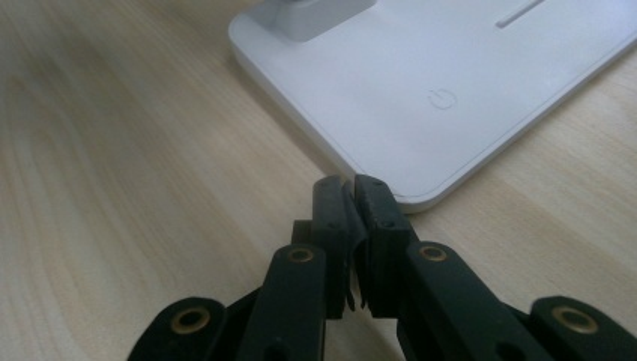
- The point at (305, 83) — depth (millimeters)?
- 130 millimeters
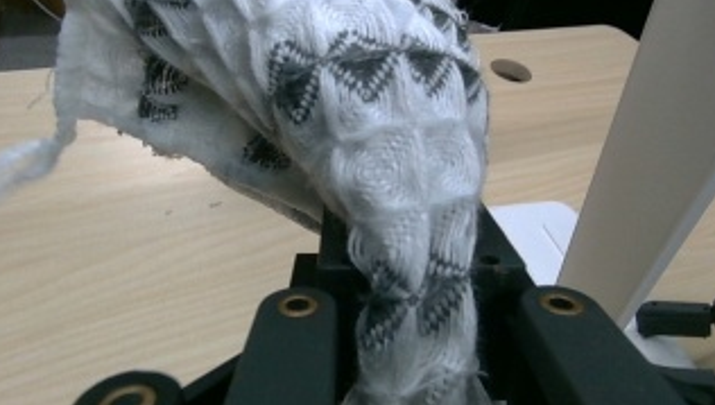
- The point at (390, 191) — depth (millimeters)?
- 73 millimeters
